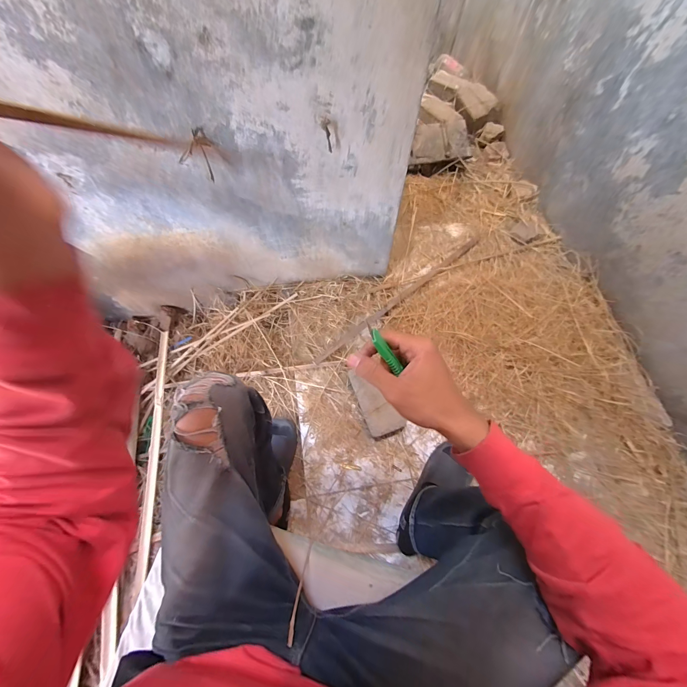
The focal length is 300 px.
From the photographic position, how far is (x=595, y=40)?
35.93 inches

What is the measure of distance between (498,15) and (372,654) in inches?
83.36

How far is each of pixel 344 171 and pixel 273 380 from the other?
62.3 centimetres

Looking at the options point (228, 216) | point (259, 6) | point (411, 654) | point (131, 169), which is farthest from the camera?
point (228, 216)

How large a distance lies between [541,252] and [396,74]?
2.940 ft

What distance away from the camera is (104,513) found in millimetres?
262

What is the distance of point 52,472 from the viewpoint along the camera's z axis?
227 mm

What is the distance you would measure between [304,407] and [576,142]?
129.3cm

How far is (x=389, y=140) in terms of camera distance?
2.052ft

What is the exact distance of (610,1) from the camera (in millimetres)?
859

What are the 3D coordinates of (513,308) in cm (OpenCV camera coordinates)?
(57.0, -11.7, 99.2)

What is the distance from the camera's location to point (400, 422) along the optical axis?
2.689 feet

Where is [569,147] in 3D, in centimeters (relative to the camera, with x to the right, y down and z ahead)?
(80.5, -69.8, 105.0)

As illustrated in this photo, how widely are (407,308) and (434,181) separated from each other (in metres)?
0.647

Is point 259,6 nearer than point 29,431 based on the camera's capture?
No

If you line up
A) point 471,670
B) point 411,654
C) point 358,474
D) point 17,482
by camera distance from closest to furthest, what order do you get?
1. point 17,482
2. point 471,670
3. point 411,654
4. point 358,474

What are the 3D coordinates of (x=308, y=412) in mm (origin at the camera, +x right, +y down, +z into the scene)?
(-105, 209, 890)

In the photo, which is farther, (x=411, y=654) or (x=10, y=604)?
(x=411, y=654)

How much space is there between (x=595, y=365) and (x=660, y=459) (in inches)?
11.04

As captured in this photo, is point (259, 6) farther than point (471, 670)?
Yes

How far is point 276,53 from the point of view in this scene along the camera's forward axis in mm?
468

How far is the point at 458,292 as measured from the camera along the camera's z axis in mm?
1035

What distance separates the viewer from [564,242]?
3.716ft
